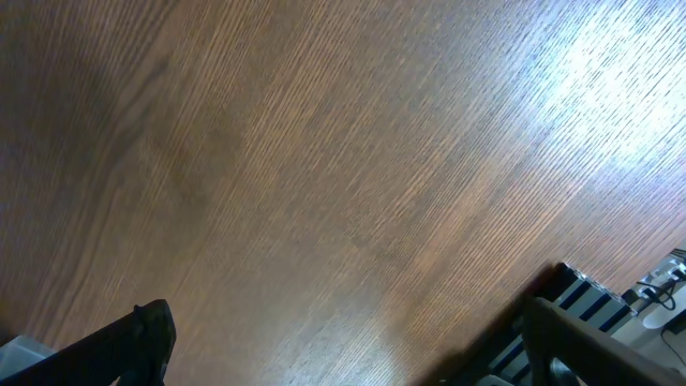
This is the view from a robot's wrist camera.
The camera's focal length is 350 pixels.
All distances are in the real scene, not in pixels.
- distance point <188, 40> and point <406, 347>
- That's roughly 297 mm.
- Next, the distance between point <646, 224> and point <382, 267>.
- Around 198 mm, point to point.
- Estimate the depth separation of point <406, 347> relative to point <460, 125>.
- Point <406, 347> sits 73 mm further back.
- is point <382, 267> further away than 500 mm from cam
- no
- What's the z-distance of point <257, 268> from the camera?
- About 284 mm from the camera.
